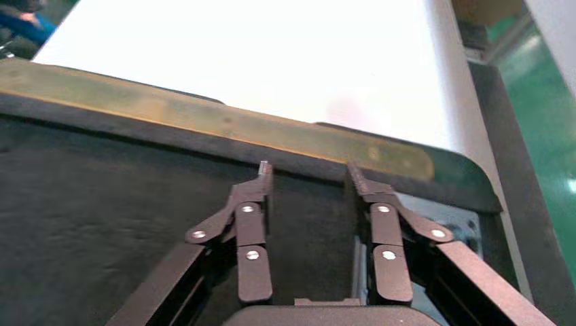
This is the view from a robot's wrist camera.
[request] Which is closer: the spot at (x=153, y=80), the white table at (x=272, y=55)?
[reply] spot at (x=153, y=80)
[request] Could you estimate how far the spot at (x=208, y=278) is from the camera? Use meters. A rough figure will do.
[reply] 0.10
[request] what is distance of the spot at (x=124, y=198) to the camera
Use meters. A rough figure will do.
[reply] 0.24
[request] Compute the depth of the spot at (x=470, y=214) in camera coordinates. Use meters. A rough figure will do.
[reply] 0.30
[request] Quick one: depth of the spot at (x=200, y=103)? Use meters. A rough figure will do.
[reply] 0.30
